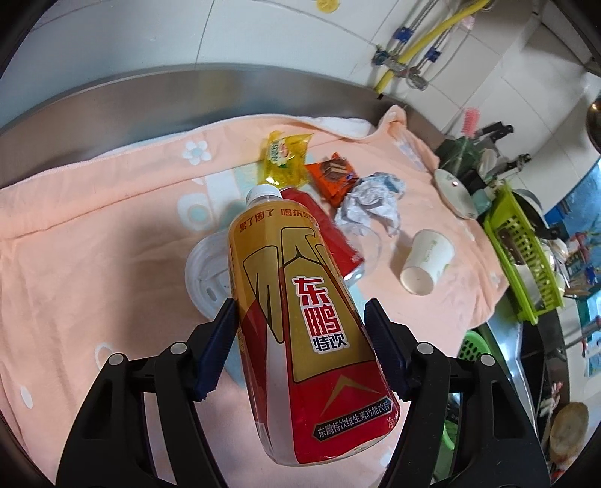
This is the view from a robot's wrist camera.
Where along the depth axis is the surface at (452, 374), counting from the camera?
63 millimetres from the camera.
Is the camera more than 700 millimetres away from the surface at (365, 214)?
No
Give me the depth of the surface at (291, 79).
Roughly 308 millimetres.
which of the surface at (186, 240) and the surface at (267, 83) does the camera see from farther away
The surface at (267, 83) is more distant.
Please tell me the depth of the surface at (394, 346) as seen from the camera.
Estimated at 78 millimetres.
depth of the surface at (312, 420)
67 millimetres.
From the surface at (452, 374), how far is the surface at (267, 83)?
It comes to 385 millimetres.
